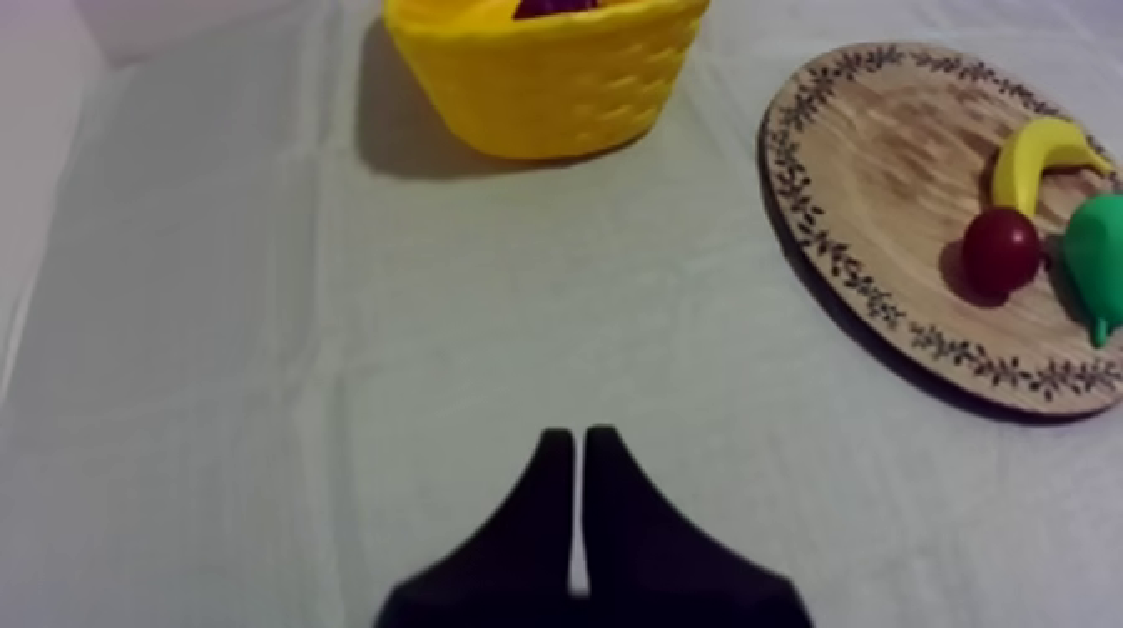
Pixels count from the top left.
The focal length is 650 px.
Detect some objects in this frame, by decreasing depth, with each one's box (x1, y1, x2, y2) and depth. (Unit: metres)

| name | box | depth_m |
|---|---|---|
| round wooden board | [762, 43, 1123, 418] | 0.389 |
| yellow toy banana | [991, 117, 1113, 217] | 0.349 |
| yellow basket | [384, 0, 709, 159] | 0.337 |
| red toy fruit | [961, 209, 1043, 297] | 0.301 |
| green toy vegetable | [1063, 195, 1123, 347] | 0.293 |

